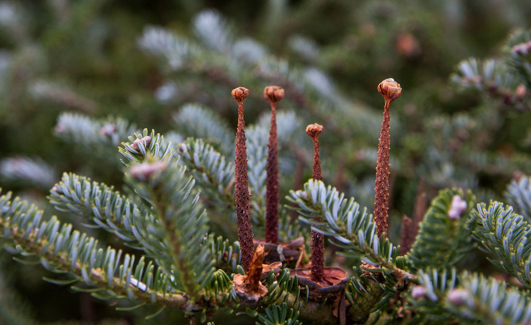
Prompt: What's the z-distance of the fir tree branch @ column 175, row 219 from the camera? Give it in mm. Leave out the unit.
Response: 174

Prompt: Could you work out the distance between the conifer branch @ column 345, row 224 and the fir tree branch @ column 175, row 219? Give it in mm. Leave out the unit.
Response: 62

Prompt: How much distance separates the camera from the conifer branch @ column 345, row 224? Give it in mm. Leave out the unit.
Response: 197

